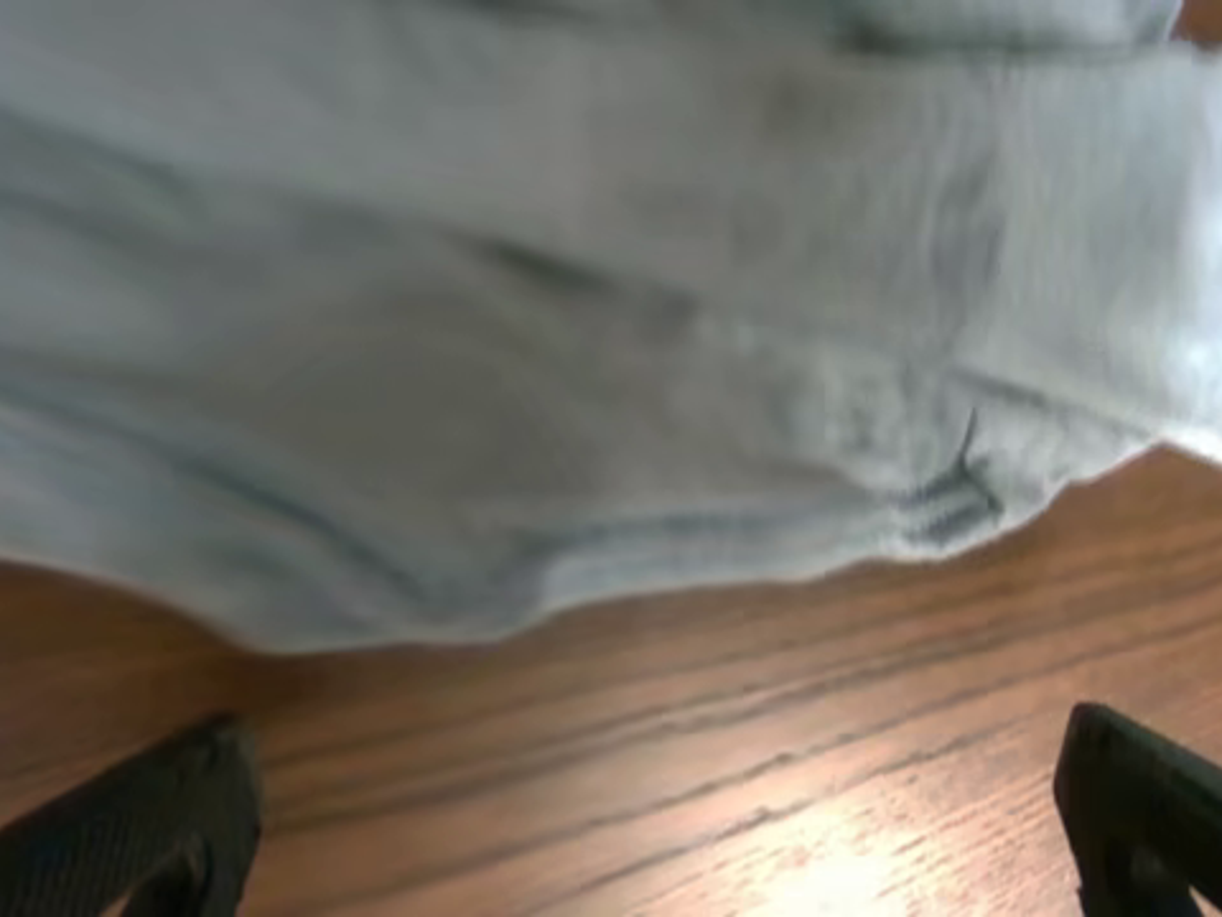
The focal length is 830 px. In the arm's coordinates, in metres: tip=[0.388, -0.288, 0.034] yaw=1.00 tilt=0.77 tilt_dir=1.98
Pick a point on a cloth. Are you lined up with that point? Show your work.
Cloth: pixel (421, 322)
Where the gripper would land if lowered vertically: (525, 704)
Gap right in the image: about -0.020 m
Gap up in the image: about 0.061 m
Image right, in the arm's axes = (cos(yaw), sin(yaw)) = (cos(1.00), sin(1.00)) = (0.540, 0.841)
Image up, in the arm's axes = (-sin(yaw), cos(yaw)) = (-0.841, 0.540)
Move = gap right * image right + gap up * image up = -0.020 * (0.540, 0.841) + 0.061 * (-0.841, 0.540) = (-0.062, 0.016) m
Goal = tip + move = (0.388, -0.288) + (-0.062, 0.016) = (0.326, -0.272) m
Length of the move = sqrt((-0.062)^2 + 0.016^2) = 0.064 m
Lined up (within 0.02 m)? 0.064 >= 0.02, so no
